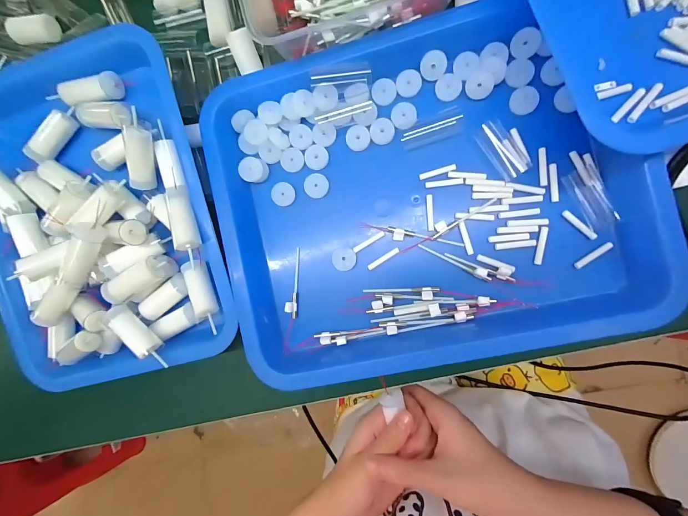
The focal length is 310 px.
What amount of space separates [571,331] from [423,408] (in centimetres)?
13.7

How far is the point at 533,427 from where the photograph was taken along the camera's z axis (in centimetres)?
35.2

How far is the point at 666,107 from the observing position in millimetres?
212

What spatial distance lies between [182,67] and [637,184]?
386 millimetres

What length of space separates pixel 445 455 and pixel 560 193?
228mm

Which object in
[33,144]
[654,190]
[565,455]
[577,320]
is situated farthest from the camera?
[565,455]

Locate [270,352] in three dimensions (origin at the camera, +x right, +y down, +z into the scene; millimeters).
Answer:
(-63, 81, 267)

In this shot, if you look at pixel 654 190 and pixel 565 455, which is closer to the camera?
pixel 654 190

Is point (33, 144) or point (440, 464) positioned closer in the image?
point (440, 464)

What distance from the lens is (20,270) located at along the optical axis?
25.0 cm

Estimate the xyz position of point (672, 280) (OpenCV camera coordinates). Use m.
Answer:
(0.228, 0.016, 0.217)

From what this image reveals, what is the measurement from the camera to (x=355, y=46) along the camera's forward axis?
0.261 meters

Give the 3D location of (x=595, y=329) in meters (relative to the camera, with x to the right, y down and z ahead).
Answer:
(0.195, 0.056, 0.242)

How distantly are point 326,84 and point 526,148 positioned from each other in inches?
6.79

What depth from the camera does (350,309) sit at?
0.274 meters

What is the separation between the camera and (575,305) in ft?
0.822

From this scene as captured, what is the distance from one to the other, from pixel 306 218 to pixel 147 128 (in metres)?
0.152

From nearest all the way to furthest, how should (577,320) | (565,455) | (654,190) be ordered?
(654,190) → (577,320) → (565,455)

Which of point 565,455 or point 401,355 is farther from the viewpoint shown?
point 565,455

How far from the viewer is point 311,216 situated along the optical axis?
28.0cm

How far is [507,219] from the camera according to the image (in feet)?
0.840

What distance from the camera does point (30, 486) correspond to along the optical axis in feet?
2.528

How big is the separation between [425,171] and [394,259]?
79mm
